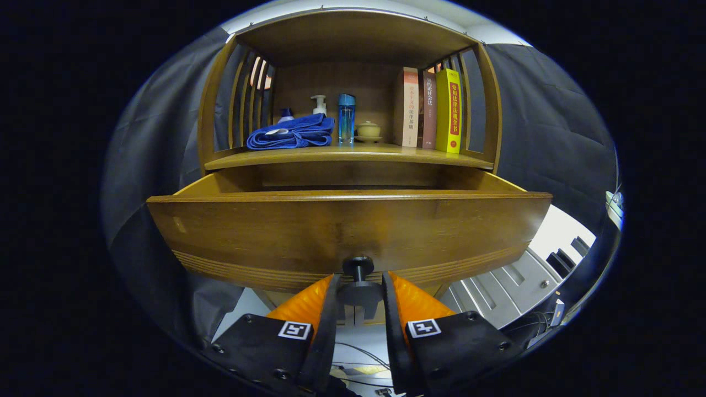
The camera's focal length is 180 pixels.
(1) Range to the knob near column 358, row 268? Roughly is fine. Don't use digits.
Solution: thirteen centimetres
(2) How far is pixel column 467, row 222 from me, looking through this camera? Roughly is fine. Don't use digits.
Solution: thirteen centimetres
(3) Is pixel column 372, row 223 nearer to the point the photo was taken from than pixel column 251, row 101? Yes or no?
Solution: yes
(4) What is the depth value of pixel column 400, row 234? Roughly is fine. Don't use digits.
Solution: thirteen centimetres
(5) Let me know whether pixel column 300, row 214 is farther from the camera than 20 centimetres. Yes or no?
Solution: no
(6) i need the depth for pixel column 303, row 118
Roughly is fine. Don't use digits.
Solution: thirty-six centimetres
